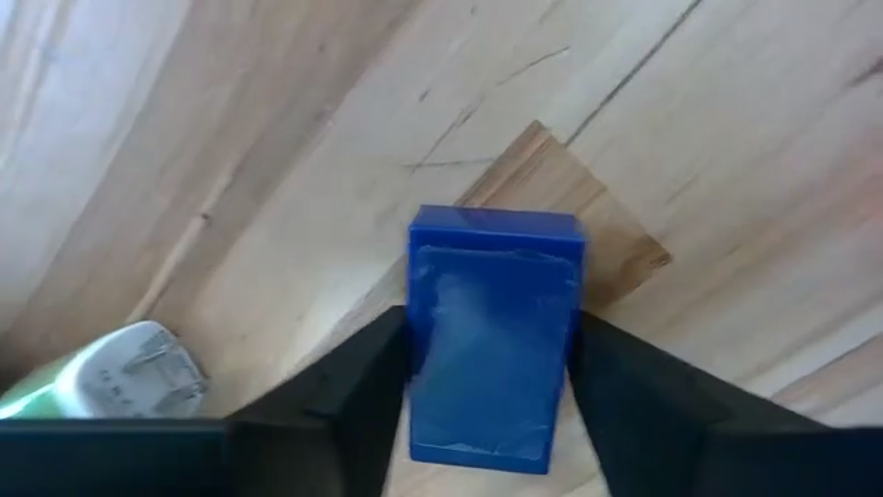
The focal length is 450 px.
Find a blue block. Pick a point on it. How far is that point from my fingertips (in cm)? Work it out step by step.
Where the fingertips would meet: at (485, 329), depth ≈ 11.0 cm
Blue block: at (494, 260), depth ≈ 8.3 cm
Ahead = object depth - fingertip depth = 8.3 - 11.0 = -2.7 cm
Right of the fingertips ≈ -0.1 cm
Down from the fingertips ≈ -1.7 cm
Total distance = √(ahead² + right² + down²) = √((-2.7)² + (-0.1)² + (-1.7)²) = 3.2 cm
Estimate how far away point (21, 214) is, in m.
0.115
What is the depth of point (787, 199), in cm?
8.1
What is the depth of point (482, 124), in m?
0.086
